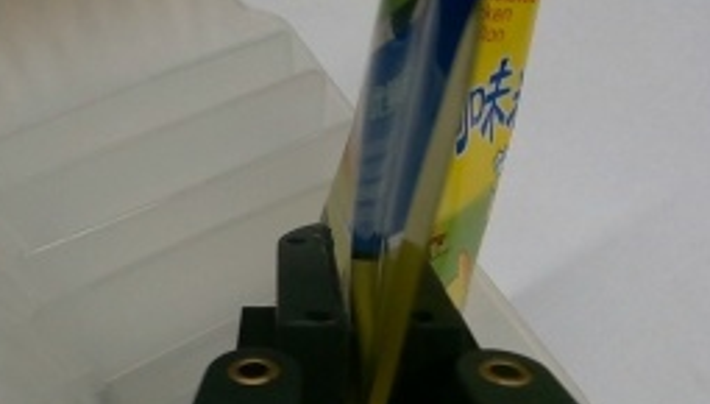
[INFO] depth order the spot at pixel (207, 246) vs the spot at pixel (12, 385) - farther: spot at pixel (207, 246)
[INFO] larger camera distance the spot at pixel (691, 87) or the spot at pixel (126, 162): spot at pixel (691, 87)
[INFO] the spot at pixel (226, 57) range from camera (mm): 262
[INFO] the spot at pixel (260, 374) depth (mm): 70
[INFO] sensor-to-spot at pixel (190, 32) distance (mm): 254
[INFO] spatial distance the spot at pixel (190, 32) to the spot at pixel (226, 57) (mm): 18
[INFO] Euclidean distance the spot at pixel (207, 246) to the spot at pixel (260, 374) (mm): 186
